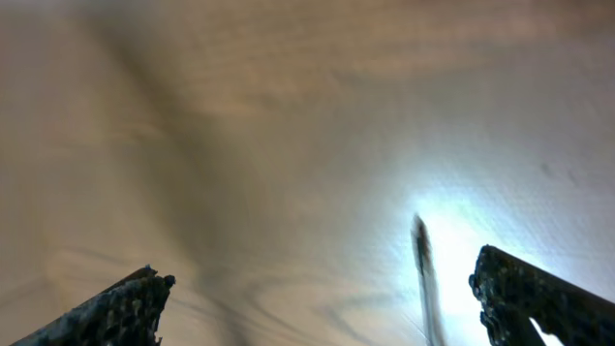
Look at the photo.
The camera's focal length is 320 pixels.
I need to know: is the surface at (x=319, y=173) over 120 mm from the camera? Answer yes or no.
Yes
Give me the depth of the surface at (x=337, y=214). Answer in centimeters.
It's roughly 28.5 cm from the lens.
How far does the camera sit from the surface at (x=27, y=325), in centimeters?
Roughly 67.1 cm from the viewpoint.
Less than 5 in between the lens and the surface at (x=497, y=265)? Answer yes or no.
Yes
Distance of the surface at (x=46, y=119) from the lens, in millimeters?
The surface at (x=46, y=119) sits about 535 mm away.
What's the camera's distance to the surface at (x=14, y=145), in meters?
About 0.640 m.
